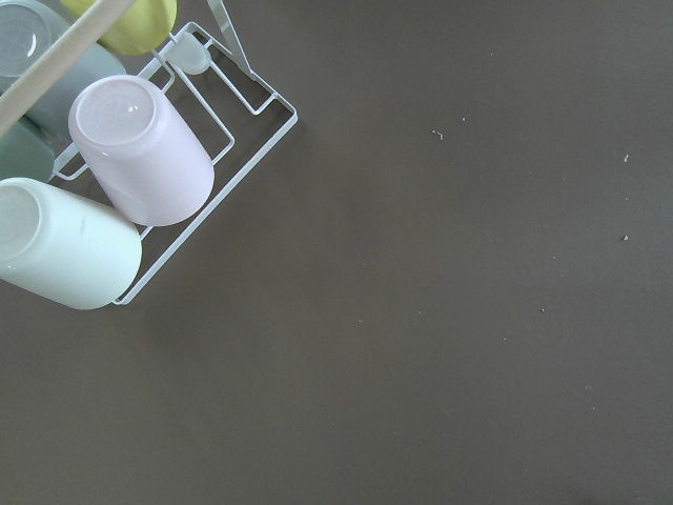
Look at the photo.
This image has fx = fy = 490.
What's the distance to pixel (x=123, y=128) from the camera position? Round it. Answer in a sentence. Pixel (x=123, y=128) is at a depth of 27 cm.
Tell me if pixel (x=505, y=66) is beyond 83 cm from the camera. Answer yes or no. no
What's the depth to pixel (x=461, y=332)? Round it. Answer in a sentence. Along the camera's viewing axis, pixel (x=461, y=332) is 41 cm out.
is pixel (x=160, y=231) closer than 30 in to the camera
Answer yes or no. yes
